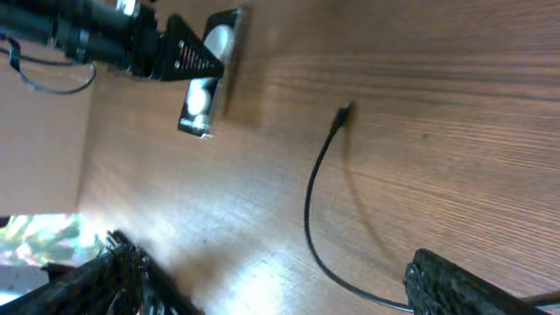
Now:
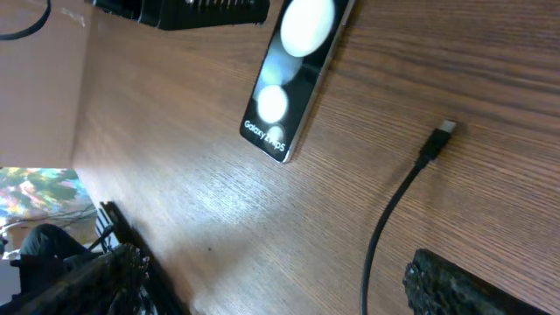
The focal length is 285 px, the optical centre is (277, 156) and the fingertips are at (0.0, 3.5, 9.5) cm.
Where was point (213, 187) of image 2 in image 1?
[204, 191]
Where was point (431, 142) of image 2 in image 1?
[338, 116]
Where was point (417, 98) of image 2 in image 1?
[330, 92]
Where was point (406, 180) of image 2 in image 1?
[325, 143]
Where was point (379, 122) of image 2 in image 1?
[309, 113]
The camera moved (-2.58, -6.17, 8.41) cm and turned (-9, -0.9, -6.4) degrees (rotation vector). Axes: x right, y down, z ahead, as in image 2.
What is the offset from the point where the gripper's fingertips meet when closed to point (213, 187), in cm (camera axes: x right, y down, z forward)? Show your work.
Match in image 1: (204, 191)
Lens distortion: small
With the camera's turn undone = (204, 191) rotated by (9, 0.9, 6.4) degrees = (208, 138)
Disparity in y = 138 - 187 = -49 px
Pixels from centre = 138 - 156 = -18 px
Depth = (focal length × move down - pixels from centre × move ahead) / disparity = (285 × (-6.17) - (-18) × 8.41) / (-49) = (-1758.45 - (-151.38)) / (-49) = -1607.07 / (-49) = 32.8 cm
Right of the camera = (x - centre x) × depth / focal length = (213 - 277) × 32.8 / 285 = -7.4 cm
Down from the camera = (y - centre y) × depth / focal length = (187 - 156) × 32.8 / 285 = 3.6 cm
Offset = (right, down, depth) - fingertips = (-7.4, 3.6, 32.8) - (0.0, 3.5, 9.5) = (-7.4, 0.1, 23.3) cm
Is that point where the fingertips would close? no
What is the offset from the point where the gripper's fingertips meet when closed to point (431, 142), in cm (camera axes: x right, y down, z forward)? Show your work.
Match in image 1: (338, 116)
Lens distortion: small
With the camera's turn undone = (338, 116) rotated by (9, 0.9, 6.4) degrees = (352, 76)
Disparity in x = 352 - 431 = -79 px
Pixels from centre = 352 - 277 = 75 px
Depth = (focal length × move right - pixels from centre × move ahead) / disparity = (285 × (-2.58) - 75 × 8.41) / (-79) = (-735.3 - 630.75) / (-79) = -1366.05 / (-79) = 17.3 cm
Right of the camera ≈ 9.5 cm
Down from the camera ≈ -0.9 cm
Offset = (right, down, depth) - fingertips = (9.5, -0.9, 17.3) - (0.0, 3.5, 9.5) = (9.5, -4.4, 7.8) cm
Is that point where the fingertips would close? no
